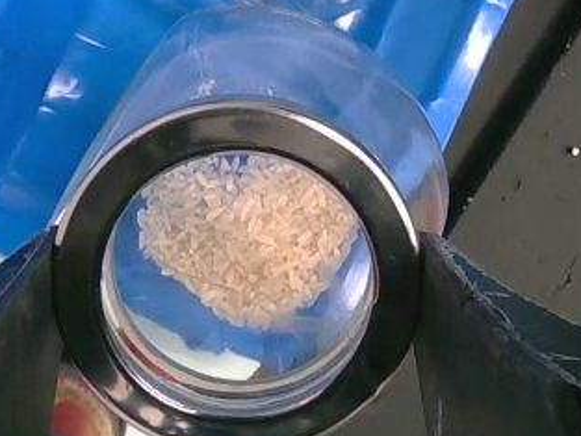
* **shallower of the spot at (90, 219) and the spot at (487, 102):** The spot at (90, 219)
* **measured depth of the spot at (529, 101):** 0.347m
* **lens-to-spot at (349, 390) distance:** 0.136m
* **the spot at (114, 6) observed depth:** 0.308m
